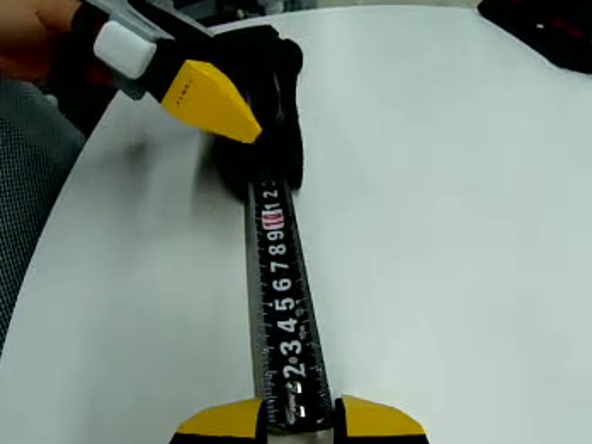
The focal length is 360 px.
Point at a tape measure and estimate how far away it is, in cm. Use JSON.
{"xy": [290, 370], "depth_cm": 11.9}
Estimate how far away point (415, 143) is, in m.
0.235
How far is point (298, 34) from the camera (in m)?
0.397
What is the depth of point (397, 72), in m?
0.310
